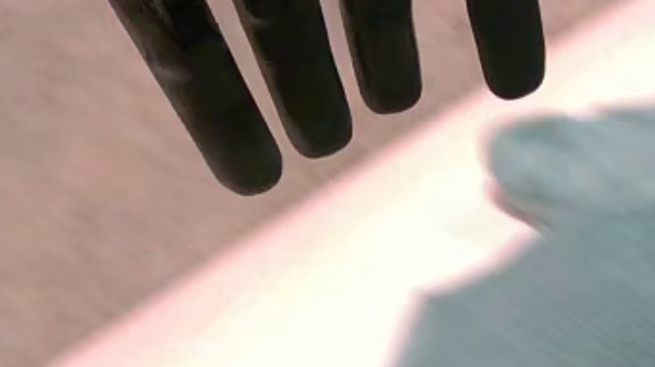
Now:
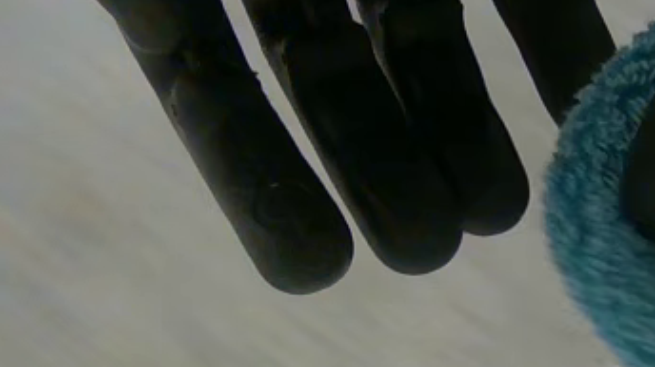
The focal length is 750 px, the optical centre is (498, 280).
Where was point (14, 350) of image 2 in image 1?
out of view
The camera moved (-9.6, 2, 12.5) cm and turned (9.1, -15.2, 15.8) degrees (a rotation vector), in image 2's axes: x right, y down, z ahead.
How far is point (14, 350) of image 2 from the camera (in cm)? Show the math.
Match in image 1: out of view, so can't triangulate
Depth ~ 54.3 cm
